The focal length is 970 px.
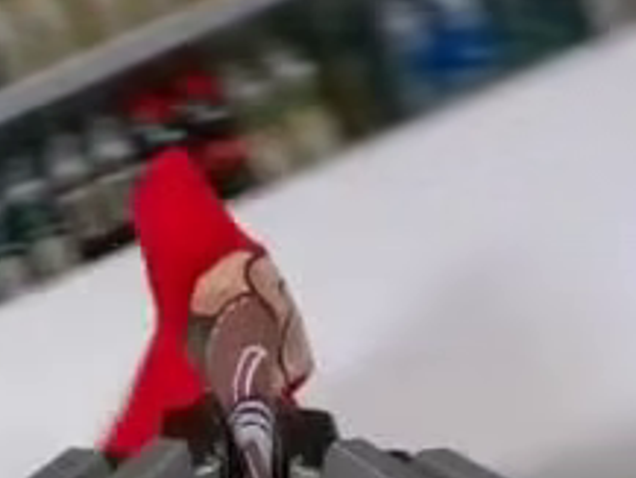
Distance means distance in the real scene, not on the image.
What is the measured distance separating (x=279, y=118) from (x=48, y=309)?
0.879 m

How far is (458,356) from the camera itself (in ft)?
1.480

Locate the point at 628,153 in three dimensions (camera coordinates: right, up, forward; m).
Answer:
(0.165, 0.046, 0.545)

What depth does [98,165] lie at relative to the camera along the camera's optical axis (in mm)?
1393

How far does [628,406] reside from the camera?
399 mm

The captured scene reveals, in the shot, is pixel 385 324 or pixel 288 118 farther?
pixel 288 118

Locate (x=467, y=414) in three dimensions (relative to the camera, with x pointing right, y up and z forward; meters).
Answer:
(0.061, -0.073, 0.420)

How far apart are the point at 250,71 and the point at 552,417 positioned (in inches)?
44.69

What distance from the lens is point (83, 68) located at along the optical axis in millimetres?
1290

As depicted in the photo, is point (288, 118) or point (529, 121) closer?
point (529, 121)

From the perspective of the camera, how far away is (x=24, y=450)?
484 millimetres

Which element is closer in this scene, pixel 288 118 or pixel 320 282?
pixel 320 282

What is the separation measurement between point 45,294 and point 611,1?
3.792 ft

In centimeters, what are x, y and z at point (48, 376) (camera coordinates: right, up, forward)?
(-15.2, -7.7, 53.2)

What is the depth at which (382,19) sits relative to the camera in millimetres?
1326

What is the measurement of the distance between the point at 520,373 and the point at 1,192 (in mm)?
1160

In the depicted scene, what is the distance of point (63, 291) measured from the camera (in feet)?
1.978

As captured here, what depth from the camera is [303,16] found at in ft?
4.720

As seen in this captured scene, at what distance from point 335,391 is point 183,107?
1.006 m

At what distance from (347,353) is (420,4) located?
111.0 centimetres

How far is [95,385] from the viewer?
511mm
